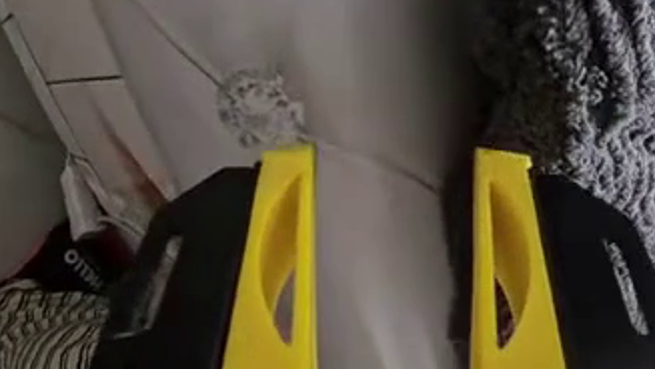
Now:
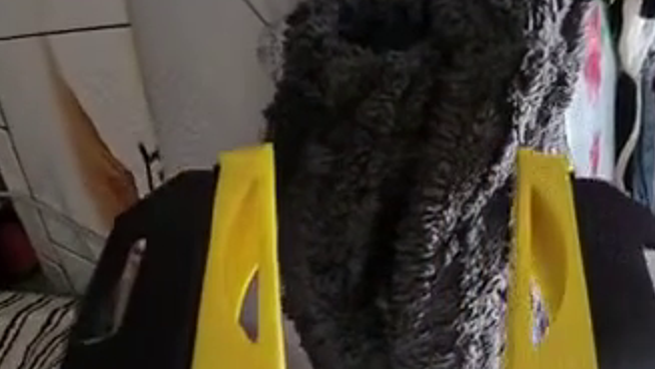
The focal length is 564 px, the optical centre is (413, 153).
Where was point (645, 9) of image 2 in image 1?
out of view
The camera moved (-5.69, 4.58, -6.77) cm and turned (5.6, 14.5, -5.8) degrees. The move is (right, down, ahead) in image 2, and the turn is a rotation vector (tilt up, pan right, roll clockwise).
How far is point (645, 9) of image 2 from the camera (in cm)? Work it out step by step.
Same point in image 1: out of view, so can't triangulate
Depth ~ 88.4 cm
